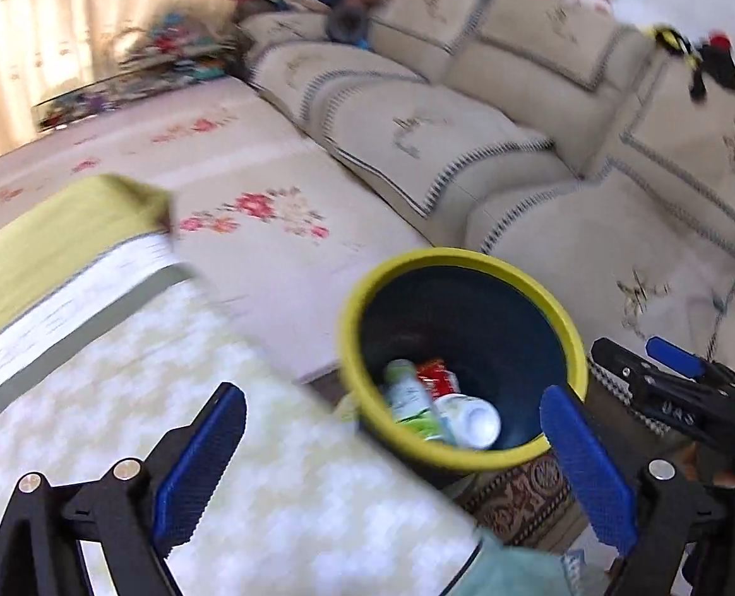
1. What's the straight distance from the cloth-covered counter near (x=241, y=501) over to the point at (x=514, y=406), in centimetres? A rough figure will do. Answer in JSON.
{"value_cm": 33}
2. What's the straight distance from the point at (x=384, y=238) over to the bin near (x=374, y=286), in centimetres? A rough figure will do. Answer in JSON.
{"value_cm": 78}
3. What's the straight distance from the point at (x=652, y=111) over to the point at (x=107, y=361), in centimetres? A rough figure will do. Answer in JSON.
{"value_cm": 139}
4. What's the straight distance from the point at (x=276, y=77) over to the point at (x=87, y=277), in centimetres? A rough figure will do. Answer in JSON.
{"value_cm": 158}
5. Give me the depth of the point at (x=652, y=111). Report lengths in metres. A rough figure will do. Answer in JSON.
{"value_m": 0.87}
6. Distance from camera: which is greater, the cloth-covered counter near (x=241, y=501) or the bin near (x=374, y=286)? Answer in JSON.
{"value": "bin"}
